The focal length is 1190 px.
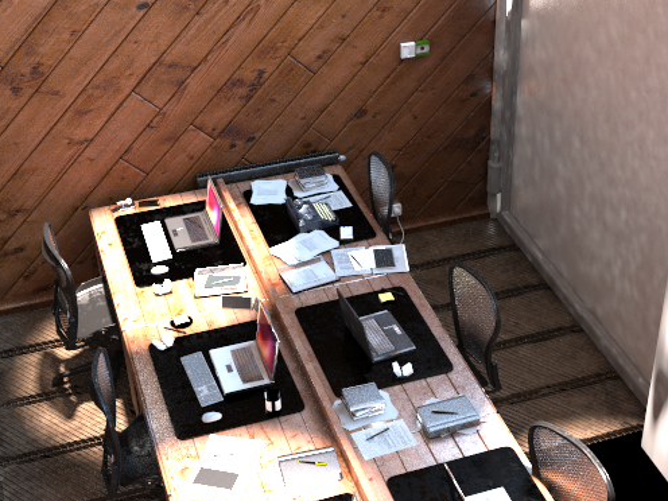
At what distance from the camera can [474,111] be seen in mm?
8654

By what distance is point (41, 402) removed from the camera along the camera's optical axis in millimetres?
7580

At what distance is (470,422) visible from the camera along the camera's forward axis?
6119mm

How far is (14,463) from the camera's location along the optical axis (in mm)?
7128

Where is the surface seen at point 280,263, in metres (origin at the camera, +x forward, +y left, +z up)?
(7.44, 0.33, -0.08)

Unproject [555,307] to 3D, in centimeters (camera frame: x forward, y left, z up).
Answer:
(818, -153, -40)

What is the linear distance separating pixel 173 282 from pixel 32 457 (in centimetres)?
131

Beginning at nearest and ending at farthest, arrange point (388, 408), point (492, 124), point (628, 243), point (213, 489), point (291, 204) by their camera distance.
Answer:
point (213, 489), point (388, 408), point (628, 243), point (291, 204), point (492, 124)

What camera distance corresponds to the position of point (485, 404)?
6.29 m

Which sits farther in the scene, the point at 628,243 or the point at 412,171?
the point at 412,171

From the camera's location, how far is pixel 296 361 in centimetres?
664

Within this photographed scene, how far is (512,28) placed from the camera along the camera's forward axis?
816 centimetres

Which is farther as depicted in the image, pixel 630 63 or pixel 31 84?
pixel 31 84

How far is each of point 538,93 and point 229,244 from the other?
2340 mm

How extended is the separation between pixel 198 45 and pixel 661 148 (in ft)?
9.91

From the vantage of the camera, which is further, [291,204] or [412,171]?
[412,171]

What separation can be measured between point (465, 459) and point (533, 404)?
1546 millimetres

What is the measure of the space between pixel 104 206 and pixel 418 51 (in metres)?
2.37

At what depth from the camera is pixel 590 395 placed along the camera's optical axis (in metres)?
7.42

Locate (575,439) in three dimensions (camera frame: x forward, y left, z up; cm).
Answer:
(557, -114, -89)

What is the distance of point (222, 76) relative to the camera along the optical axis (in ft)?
25.9

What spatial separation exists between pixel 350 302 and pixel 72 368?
6.55 feet

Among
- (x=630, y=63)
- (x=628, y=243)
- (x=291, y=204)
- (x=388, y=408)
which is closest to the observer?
(x=388, y=408)
